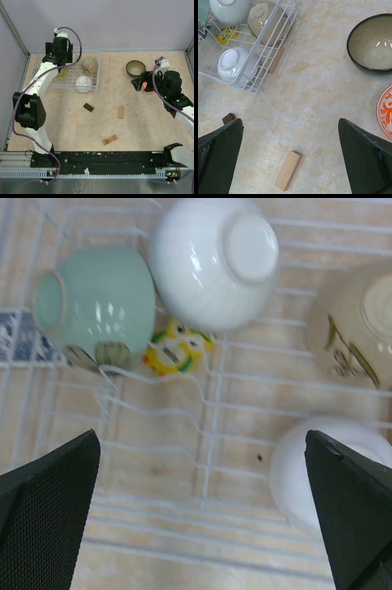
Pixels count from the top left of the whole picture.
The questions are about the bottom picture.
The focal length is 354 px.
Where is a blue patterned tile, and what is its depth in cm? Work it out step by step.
Pixel: (22, 338)
Edge pixels: (25, 310), (25, 363)
Span in the image = 363 - 310 = 53 px
Actual span ≈ 5.8 cm
Distance = focal length * actual span / span in the image = 354 * 5.8 / 53 = 38.7 cm
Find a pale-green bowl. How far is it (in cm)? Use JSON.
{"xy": [96, 299], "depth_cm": 27.1}
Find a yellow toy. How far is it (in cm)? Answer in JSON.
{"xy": [177, 348], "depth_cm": 35.7}
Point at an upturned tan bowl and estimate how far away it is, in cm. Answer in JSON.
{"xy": [376, 320], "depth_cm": 27.3}
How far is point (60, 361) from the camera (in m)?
0.368
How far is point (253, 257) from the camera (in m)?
0.263
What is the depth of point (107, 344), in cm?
28.1
